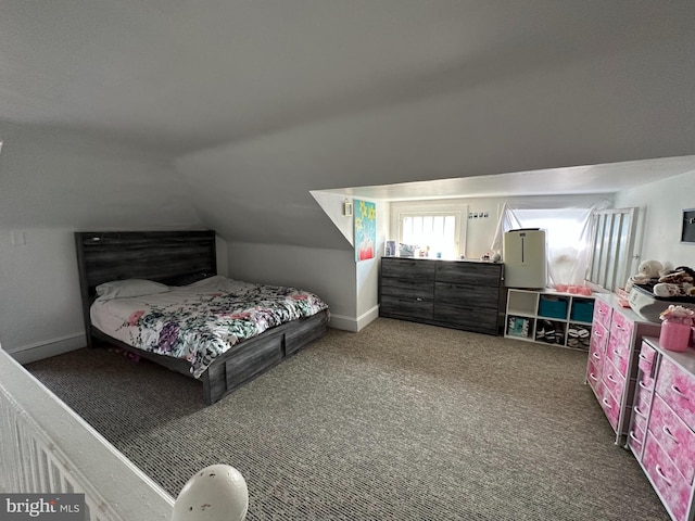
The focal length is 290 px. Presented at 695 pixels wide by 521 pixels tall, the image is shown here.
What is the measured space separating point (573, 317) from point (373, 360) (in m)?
2.41

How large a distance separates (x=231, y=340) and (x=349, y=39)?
7.35 feet

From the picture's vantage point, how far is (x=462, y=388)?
2539 mm

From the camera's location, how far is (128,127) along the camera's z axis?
2039 millimetres

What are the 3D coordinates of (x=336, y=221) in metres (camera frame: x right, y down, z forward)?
(-0.13, -0.44, 3.29)

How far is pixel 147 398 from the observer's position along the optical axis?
2.39 metres

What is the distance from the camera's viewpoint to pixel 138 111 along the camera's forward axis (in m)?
1.78

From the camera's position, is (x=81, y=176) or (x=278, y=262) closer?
(x=81, y=176)

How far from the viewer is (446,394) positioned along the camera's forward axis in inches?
96.4

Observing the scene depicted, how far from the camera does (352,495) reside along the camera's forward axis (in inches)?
61.2

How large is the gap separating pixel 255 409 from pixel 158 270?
274cm

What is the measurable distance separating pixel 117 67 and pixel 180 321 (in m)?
1.97

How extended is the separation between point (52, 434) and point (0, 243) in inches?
126

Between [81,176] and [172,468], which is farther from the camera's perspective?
[81,176]

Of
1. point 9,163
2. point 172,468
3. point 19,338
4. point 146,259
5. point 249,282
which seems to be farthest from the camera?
point 249,282

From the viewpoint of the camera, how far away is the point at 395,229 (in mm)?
4641

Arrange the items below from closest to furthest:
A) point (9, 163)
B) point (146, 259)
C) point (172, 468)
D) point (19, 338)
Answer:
point (172, 468) < point (9, 163) < point (19, 338) < point (146, 259)

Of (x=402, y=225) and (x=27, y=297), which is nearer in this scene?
(x=27, y=297)

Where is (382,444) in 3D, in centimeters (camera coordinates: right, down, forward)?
(24, 123, 191)

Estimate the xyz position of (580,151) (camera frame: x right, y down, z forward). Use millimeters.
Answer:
(1336, -626, 1642)

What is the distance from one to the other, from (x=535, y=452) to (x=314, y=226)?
283 cm

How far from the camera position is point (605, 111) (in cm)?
137

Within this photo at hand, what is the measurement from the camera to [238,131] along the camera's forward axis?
2.09 meters
